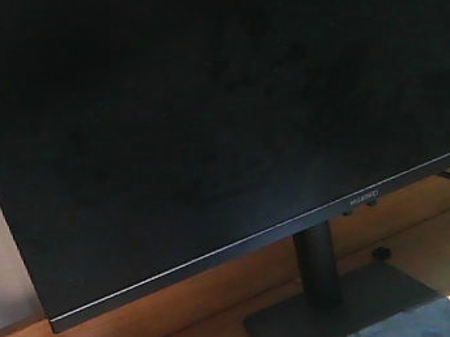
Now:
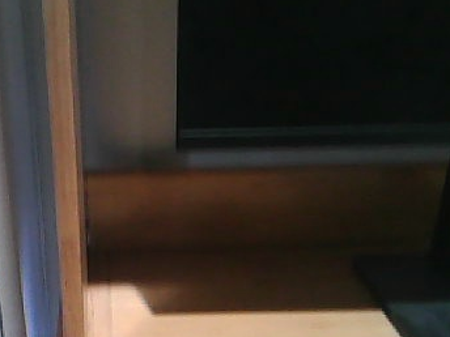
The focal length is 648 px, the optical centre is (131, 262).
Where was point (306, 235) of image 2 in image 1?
[198, 312]
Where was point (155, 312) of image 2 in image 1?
out of view
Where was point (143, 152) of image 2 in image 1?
[26, 297]
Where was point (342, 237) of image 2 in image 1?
[228, 301]
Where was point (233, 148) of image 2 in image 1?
[102, 309]
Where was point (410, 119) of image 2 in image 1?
[238, 230]
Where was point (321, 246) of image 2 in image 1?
[214, 316]
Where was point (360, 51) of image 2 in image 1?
[175, 196]
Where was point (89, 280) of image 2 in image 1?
out of view
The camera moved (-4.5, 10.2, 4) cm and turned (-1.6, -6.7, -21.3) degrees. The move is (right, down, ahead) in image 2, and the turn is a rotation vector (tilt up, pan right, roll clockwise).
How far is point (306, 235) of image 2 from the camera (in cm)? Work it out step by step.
In image 1: (198, 312)
Lens distortion: small
With the camera's turn undone = (198, 312) rotated by (1.6, 6.7, 21.3) degrees = (254, 330)
Disparity in y = 330 − 235 = 95 px
Pixels from centre = 330 − 262 = 68 px
Depth = (focal length × move down − pixels from centre × move ahead) / disparity = (648 × 10.2 − 68 × 4) / 95 = (6609.6 − 272) / 95 = 6337.6 / 95 = 66.7 cm
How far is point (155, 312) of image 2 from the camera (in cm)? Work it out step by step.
In image 1: out of view, so can't triangulate
Depth by eye ≈ 55.1 cm
